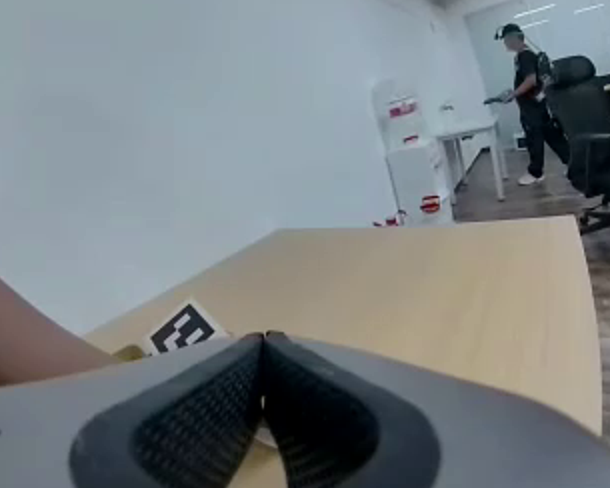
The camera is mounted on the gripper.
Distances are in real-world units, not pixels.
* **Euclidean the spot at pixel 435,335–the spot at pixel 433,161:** 166.9 cm.
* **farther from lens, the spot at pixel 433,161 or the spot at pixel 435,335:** The spot at pixel 433,161.
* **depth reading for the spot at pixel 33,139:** 55.5 cm.
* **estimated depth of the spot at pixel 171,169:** 86.8 cm.
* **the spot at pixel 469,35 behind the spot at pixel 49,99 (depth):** 315.3 cm.
